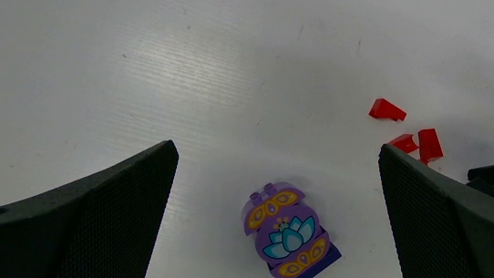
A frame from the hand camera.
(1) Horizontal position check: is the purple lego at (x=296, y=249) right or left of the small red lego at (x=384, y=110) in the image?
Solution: left
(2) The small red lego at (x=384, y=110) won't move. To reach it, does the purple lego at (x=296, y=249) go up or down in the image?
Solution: up
